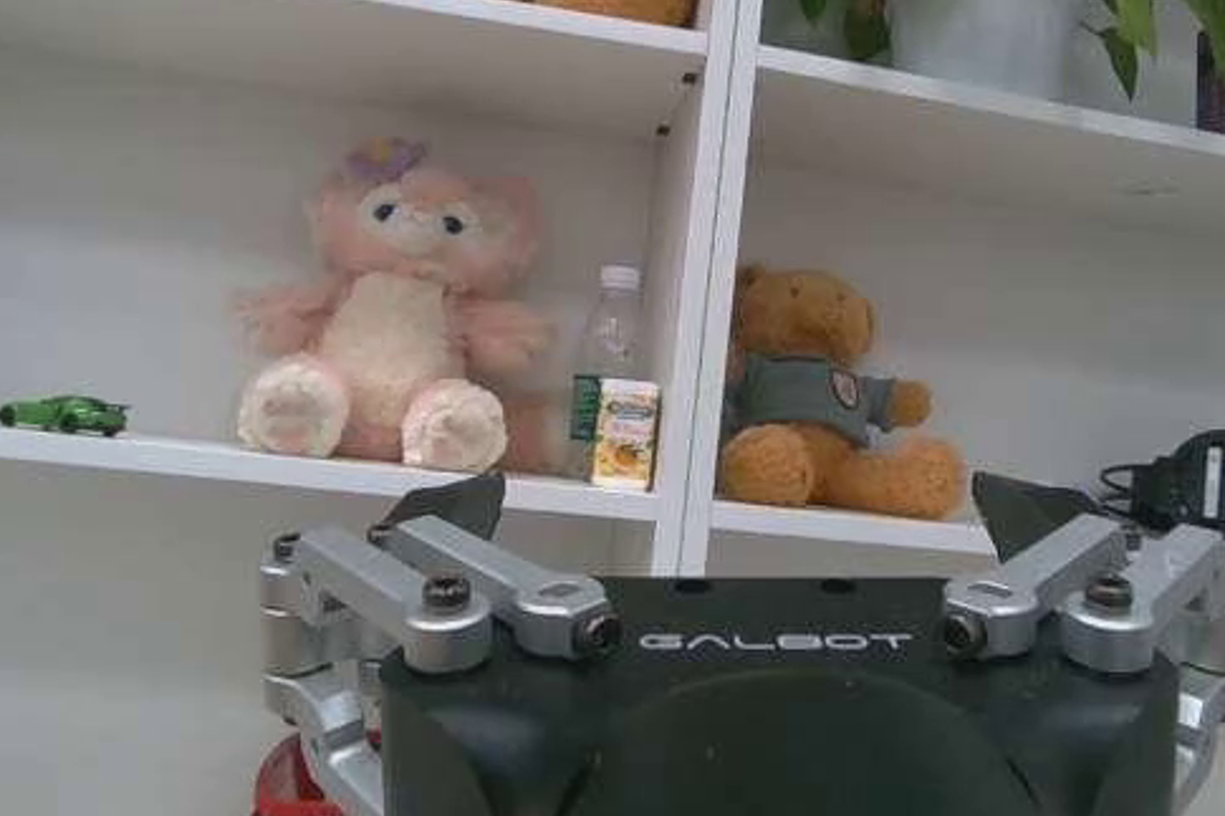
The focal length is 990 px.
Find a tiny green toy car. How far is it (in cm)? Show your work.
Pixel: (64, 415)
Opposite edges: (1, 407), (127, 419)
Span in pixels = sqrt((127 - 1)^2 + (419 - 407)^2) = 127 px
Real span ≈ 8.0 cm
Distance from the camera = focal length * real span / span in pixels = 990 * 8.0 / 127 = 62.4 cm
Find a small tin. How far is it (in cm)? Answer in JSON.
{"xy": [627, 435], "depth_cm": 72.3}
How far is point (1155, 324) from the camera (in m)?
1.05
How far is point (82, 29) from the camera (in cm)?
81.0
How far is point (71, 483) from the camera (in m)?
0.83
